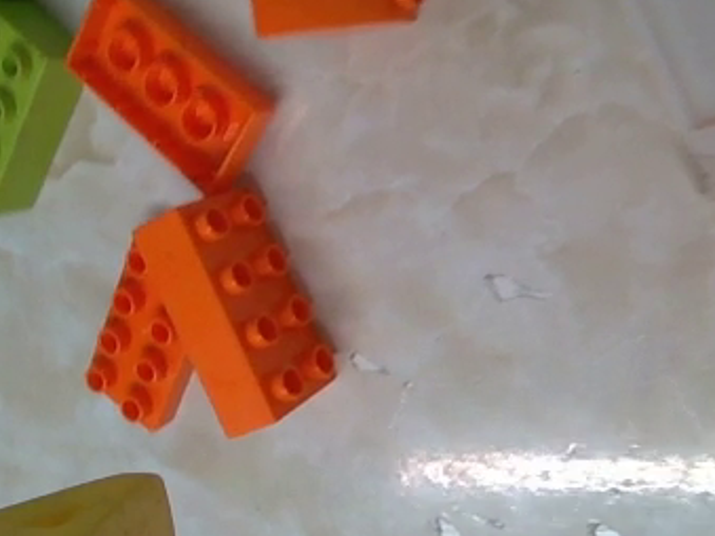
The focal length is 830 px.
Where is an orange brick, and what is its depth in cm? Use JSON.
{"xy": [220, 266], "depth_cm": 22.4}
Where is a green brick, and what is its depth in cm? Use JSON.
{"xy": [3, 117], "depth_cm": 24.9}
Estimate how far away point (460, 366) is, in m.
0.230
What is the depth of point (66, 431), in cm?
30.1
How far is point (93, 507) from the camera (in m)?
0.080
